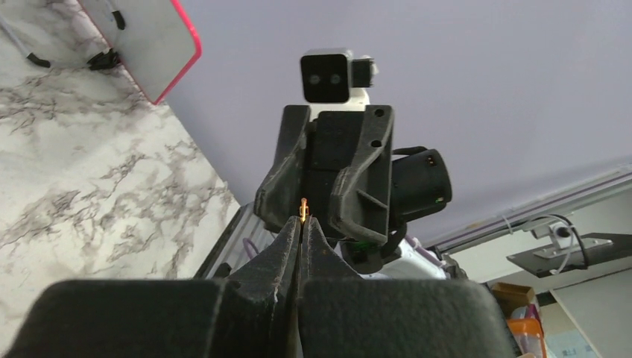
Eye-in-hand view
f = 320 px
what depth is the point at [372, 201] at 21.0 centimetres.
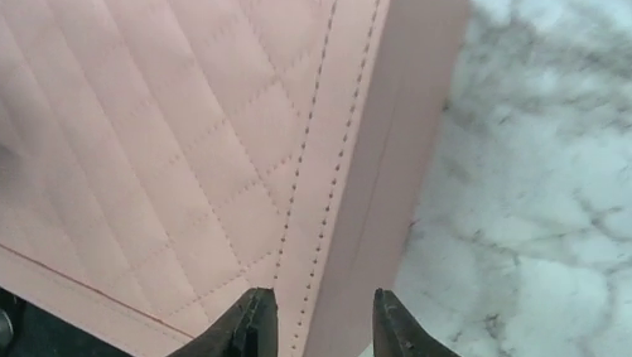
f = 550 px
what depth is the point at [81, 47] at 21.4 centimetres.
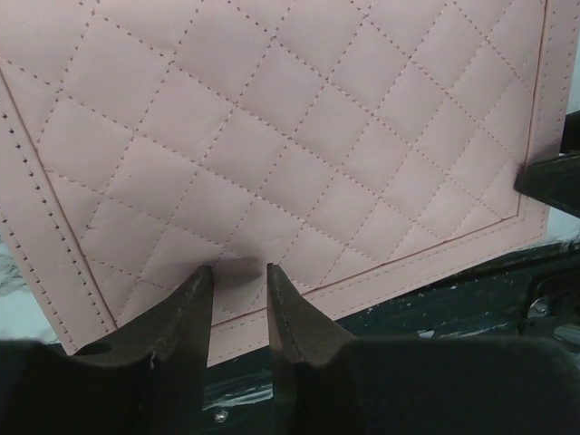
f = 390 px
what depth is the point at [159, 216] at 12.9 centimetres.
